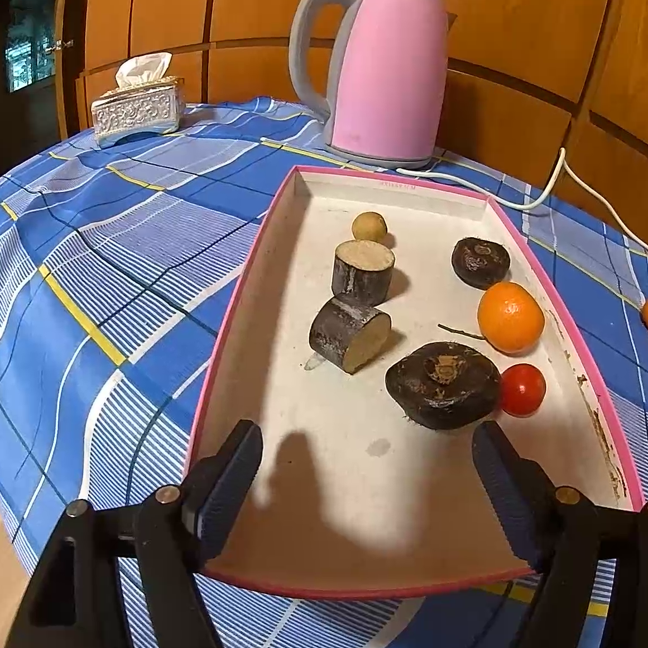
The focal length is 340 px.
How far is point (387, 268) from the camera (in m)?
0.189
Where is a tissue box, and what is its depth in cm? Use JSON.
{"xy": [139, 105], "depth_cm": 39.1}
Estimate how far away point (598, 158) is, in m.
0.396
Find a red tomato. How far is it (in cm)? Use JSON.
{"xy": [521, 389], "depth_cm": 15.2}
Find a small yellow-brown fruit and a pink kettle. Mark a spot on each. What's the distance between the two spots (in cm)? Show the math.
Small yellow-brown fruit: pixel (369, 226), depth ≈ 23.2 cm
Pink kettle: pixel (386, 74), depth ≈ 29.5 cm
Difference in the image plane ≈ 20.6 cm
Depth difference = 29.5 - 23.2 = 6.3 cm
Straight-line distance = √(difference in the image plane² + depth difference²) = √(20.6² + 6.3²) = 21.5 cm
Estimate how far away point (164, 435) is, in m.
0.130
